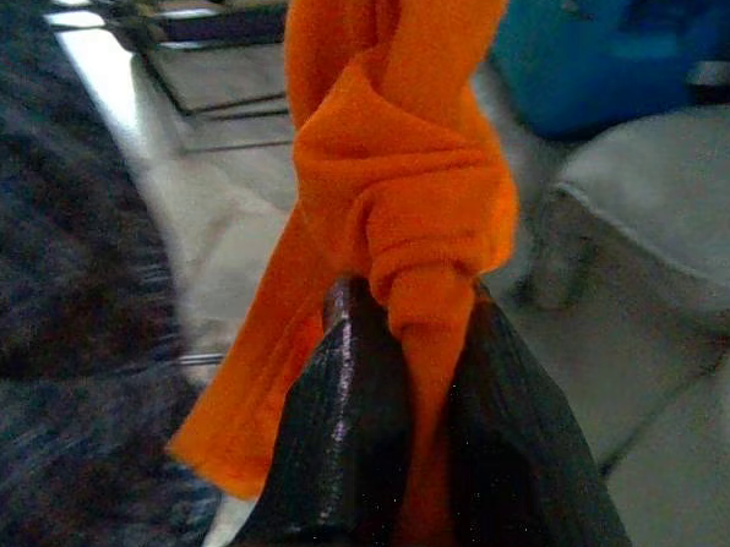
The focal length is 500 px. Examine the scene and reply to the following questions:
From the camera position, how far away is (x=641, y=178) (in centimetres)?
37.8

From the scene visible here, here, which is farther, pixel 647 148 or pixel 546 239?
pixel 546 239

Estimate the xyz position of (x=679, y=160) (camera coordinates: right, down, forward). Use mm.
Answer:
(233, -84, 367)

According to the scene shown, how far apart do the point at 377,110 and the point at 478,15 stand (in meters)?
0.017

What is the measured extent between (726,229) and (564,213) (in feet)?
0.496

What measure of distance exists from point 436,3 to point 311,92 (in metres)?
0.029

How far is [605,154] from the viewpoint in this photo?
0.408m

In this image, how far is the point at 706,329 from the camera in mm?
331

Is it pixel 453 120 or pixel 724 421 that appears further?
pixel 724 421

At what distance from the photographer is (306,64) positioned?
81mm

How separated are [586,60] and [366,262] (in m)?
0.498

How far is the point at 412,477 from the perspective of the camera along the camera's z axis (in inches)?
2.54

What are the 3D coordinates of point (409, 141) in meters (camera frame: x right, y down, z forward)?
(0.006, -0.019, 0.070)

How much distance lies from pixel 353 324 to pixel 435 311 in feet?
0.036

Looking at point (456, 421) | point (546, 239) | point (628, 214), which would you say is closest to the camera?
point (456, 421)

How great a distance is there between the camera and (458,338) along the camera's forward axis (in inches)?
2.57

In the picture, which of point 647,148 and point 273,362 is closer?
point 273,362

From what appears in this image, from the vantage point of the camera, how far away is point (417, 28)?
6.4 cm

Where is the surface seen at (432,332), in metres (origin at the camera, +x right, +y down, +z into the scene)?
(0.009, 0.008, 0.065)

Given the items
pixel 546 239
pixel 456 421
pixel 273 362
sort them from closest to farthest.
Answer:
pixel 456 421 → pixel 273 362 → pixel 546 239

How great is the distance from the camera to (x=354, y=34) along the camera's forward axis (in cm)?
7.4

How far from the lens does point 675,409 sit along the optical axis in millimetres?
363

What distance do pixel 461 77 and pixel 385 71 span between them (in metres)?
0.011
